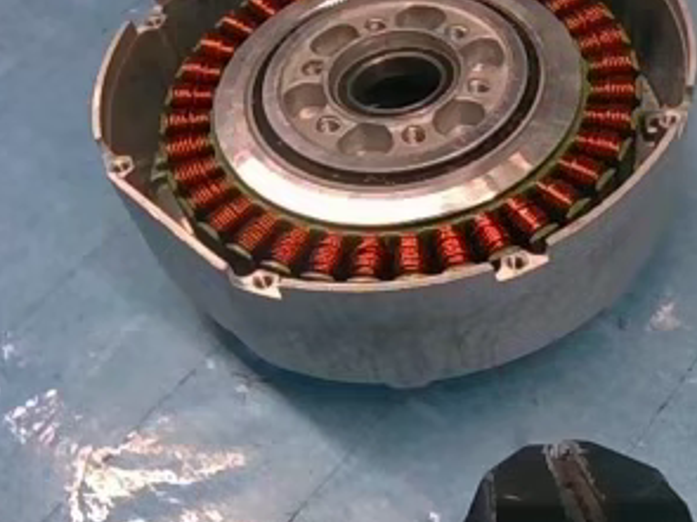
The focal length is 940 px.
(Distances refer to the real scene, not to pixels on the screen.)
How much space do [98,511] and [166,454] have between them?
0.56 inches

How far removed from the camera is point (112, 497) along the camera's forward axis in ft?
0.516

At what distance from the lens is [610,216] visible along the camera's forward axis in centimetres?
13.1

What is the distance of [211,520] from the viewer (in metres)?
0.151

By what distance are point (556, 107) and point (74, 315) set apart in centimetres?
9.7

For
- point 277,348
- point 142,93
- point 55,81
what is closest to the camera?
point 277,348

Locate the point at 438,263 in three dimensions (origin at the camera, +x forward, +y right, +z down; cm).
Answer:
(14.4, 1.4, 0.1)

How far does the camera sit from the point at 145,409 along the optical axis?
0.167 m

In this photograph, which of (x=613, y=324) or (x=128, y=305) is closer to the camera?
(x=613, y=324)

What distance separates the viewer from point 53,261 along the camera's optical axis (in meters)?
0.192

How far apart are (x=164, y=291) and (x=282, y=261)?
0.145ft

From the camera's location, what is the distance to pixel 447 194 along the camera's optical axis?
0.480 feet

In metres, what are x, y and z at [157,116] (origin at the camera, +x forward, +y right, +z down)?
(0.175, -0.034, -0.025)

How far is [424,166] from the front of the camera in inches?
5.88

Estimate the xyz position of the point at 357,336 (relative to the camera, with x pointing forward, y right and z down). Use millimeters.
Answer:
(137, 2, 11)

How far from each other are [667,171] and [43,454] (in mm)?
114

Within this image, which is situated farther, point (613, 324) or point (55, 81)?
point (55, 81)

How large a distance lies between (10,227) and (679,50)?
0.438ft

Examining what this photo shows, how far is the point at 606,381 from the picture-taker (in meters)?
0.154

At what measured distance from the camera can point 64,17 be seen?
0.238 metres

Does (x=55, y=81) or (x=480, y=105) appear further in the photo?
(x=55, y=81)

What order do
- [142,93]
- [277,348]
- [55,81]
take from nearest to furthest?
[277,348], [142,93], [55,81]

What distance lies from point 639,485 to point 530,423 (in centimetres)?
7.2
